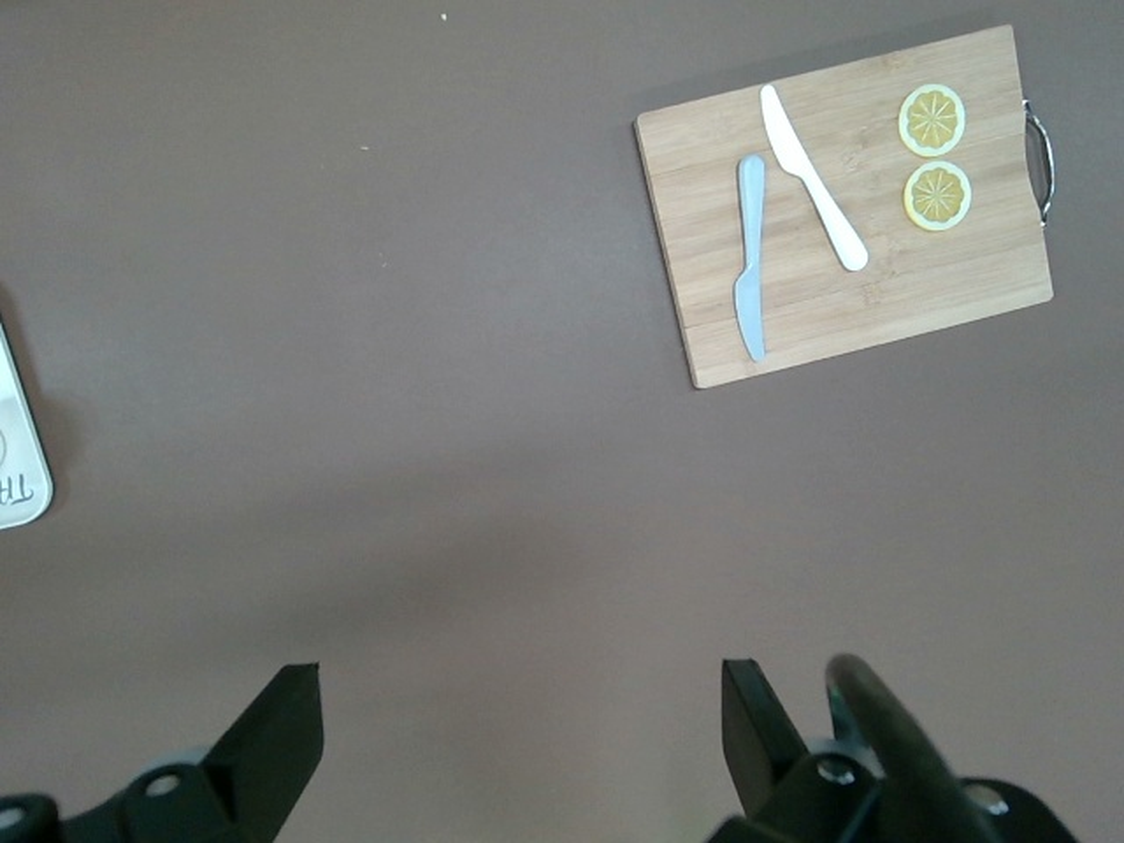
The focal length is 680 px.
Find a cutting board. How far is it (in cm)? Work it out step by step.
Pixel: (922, 281)
Edges: (664, 252), (1026, 165)
Size in the image = √((1026 - 664)² + (252 - 165)²) = 372 px
True size ≈ 32.9 cm
Distance = focal length · true size / size in the image = 680 · 32.9 / 372 = 60.1 cm
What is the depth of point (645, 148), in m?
0.575
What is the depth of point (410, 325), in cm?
59.5
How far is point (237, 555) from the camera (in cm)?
61.3
